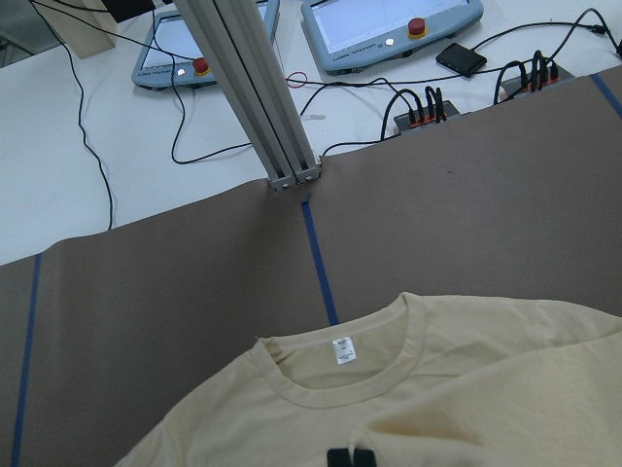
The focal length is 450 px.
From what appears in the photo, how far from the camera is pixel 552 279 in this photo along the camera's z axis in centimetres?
46.5

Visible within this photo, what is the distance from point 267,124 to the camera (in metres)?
0.495

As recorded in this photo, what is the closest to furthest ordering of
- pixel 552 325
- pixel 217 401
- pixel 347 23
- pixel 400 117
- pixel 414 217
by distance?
pixel 552 325, pixel 217 401, pixel 414 217, pixel 400 117, pixel 347 23

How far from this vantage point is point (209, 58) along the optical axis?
0.423m

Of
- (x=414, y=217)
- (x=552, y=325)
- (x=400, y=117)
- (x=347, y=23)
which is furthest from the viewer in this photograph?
(x=347, y=23)

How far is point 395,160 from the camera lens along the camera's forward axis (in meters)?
0.583

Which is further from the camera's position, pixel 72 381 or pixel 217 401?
pixel 72 381

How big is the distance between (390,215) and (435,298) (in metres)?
0.117

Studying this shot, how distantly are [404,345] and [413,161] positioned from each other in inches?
9.35

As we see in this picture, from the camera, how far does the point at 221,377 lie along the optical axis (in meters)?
0.498

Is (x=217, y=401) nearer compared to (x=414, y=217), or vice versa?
(x=217, y=401)

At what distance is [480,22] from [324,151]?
377mm

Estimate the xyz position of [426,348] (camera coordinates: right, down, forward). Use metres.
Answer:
(0.117, 0.120, 0.462)

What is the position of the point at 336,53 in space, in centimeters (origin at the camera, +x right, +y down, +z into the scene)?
(4.4, -32.2, 81.2)

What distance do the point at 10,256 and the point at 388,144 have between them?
2.294 feet

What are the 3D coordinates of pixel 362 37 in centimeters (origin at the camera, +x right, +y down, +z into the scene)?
(9.2, -35.3, 81.6)

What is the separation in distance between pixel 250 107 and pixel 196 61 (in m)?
0.480

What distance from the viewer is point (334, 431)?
445 mm

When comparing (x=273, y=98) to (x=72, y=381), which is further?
(x=72, y=381)

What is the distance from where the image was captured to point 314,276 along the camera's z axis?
53.1 cm

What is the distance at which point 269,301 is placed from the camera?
1.742 feet

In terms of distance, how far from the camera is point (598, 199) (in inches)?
19.41

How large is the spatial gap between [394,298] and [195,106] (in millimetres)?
595
